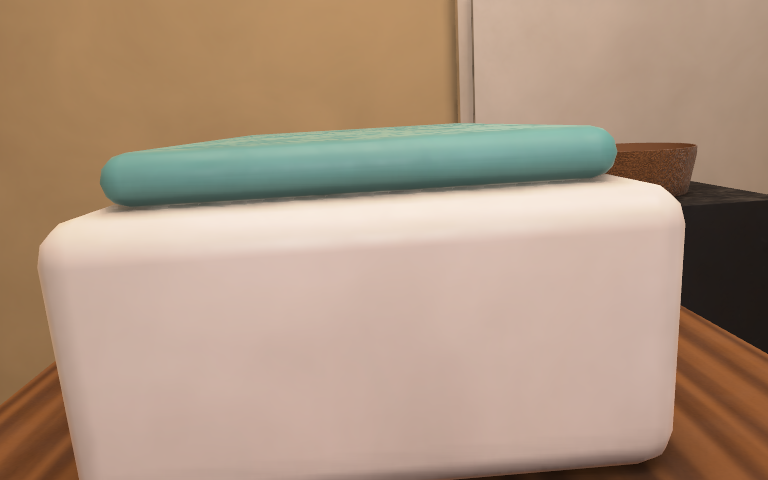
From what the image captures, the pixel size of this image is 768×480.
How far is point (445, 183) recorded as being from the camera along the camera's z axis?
1.318ft

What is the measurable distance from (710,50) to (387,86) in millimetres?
954

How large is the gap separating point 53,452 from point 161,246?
27.5cm

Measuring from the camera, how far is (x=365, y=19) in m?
1.620

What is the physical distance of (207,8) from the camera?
1.590 meters

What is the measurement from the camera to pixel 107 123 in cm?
164.1

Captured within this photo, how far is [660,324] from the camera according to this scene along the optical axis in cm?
38.4

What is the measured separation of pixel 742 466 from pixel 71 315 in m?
0.496

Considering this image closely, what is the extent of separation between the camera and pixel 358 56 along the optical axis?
1.641 metres

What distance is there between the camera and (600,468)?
1.398 ft

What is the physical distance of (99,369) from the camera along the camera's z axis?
1.204ft

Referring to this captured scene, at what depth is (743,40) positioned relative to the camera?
5.301ft

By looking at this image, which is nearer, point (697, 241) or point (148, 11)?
point (697, 241)

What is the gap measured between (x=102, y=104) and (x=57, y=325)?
4.858 feet

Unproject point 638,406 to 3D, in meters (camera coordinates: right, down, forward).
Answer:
(0.183, 0.120, 0.396)

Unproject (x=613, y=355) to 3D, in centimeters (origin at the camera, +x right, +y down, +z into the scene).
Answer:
(16.1, 8.1, 38.6)

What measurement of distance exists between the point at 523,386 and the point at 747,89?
66.71 inches

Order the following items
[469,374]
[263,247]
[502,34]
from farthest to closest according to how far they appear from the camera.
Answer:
[502,34], [469,374], [263,247]

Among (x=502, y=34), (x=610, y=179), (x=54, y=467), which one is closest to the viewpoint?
(x=610, y=179)

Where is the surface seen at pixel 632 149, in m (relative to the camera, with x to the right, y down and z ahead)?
(0.702, -0.255, 1.554)

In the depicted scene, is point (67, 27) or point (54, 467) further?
point (67, 27)

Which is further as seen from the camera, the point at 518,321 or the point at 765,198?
the point at 765,198

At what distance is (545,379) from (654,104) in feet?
4.978
